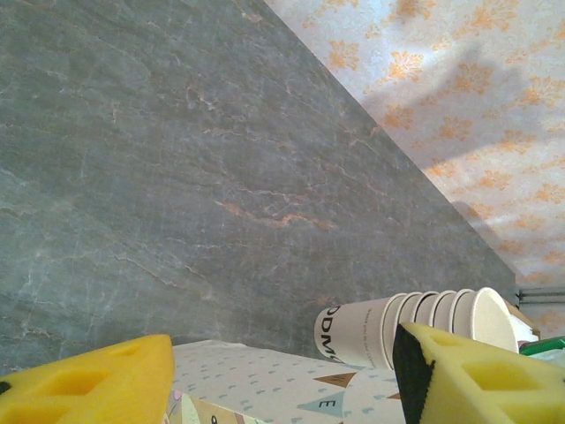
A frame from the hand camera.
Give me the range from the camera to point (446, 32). 46.0 centimetres
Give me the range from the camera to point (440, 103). 54.7 centimetres
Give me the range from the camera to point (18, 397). 6.0 centimetres
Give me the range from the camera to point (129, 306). 30.8 centimetres
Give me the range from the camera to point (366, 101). 58.8 centimetres
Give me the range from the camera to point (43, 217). 28.3 centimetres
